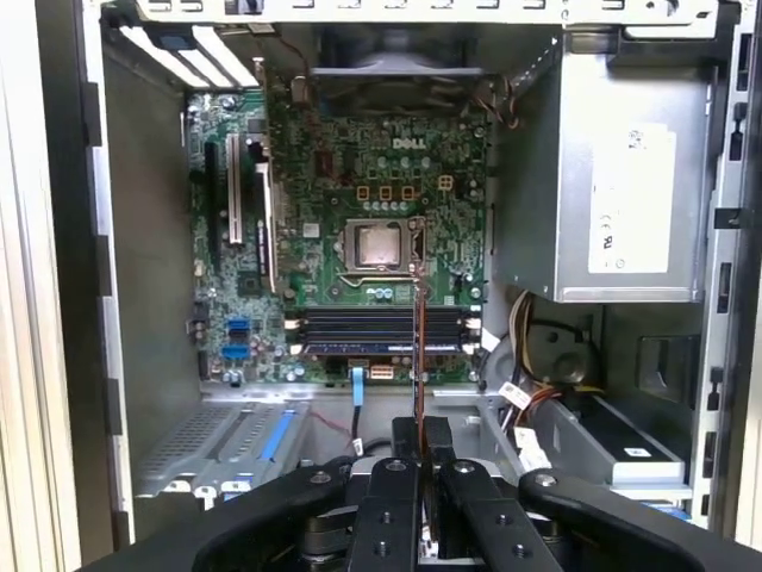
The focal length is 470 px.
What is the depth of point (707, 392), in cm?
25.1
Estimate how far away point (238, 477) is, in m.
0.283
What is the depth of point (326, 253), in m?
0.394
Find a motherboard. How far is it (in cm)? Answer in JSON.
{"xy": [318, 207], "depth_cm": 39.0}
